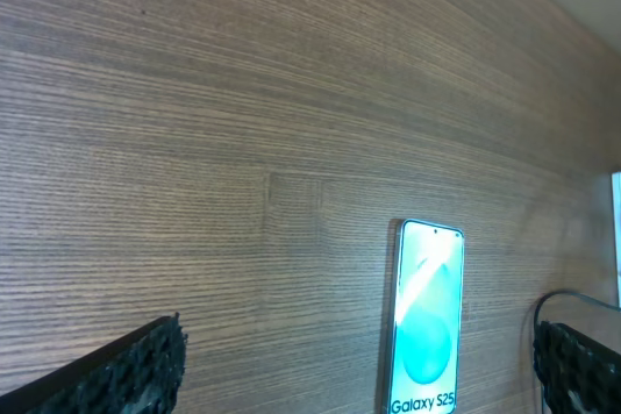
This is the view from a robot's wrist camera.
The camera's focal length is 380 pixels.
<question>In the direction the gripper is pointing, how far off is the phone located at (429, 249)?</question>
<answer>~7.0 in</answer>
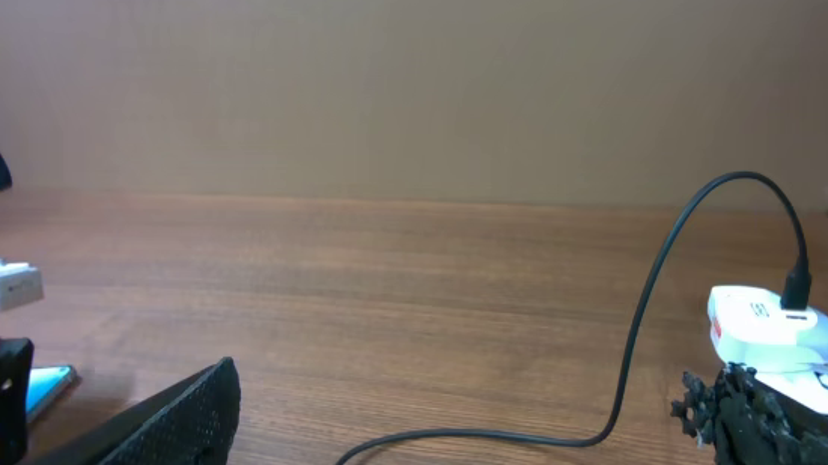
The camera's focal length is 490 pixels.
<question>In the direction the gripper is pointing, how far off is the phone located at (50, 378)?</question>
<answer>~7.9 in</answer>
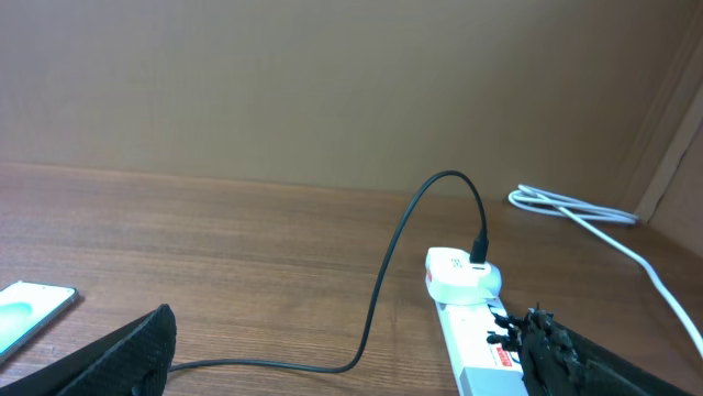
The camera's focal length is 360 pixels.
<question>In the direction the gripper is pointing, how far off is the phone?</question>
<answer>~7.0 in</answer>
